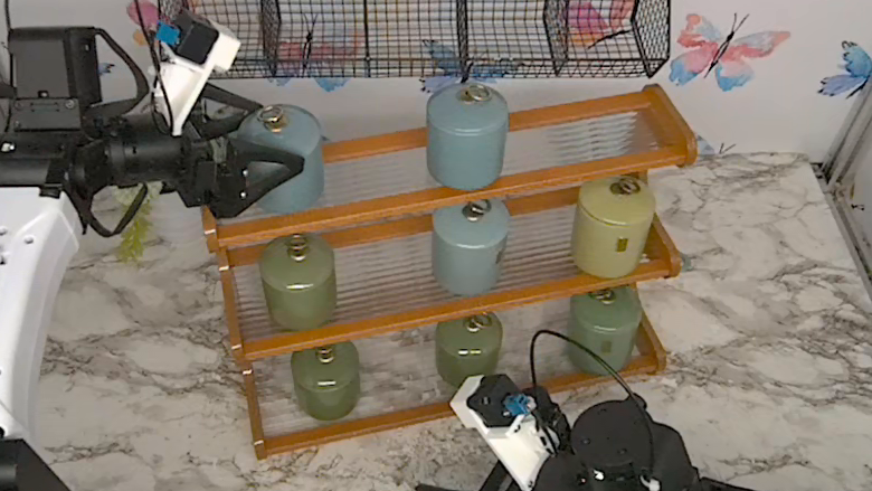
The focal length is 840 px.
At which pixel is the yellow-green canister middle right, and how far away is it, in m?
(612, 226), 0.871 m
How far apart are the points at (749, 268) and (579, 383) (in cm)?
31.6
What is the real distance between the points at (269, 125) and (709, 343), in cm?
62.8
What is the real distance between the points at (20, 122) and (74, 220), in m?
0.103
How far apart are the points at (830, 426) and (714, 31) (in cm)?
51.2
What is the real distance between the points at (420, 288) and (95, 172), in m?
0.408
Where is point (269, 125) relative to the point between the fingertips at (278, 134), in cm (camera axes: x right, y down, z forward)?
-0.7, -0.7, -0.5
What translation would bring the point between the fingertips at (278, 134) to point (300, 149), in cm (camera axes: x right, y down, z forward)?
2.0, 1.4, -0.8
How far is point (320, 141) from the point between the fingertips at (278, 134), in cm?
3.8
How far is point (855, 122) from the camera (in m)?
1.188
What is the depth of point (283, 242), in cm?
84.1
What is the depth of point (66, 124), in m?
0.623
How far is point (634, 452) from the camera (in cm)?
55.3
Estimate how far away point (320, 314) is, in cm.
86.2
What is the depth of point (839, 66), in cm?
113.5
